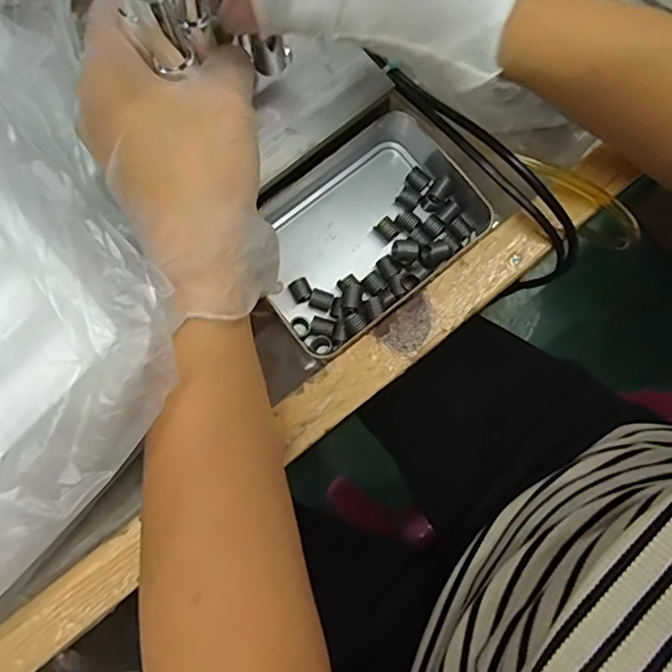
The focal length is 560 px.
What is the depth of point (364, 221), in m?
0.312
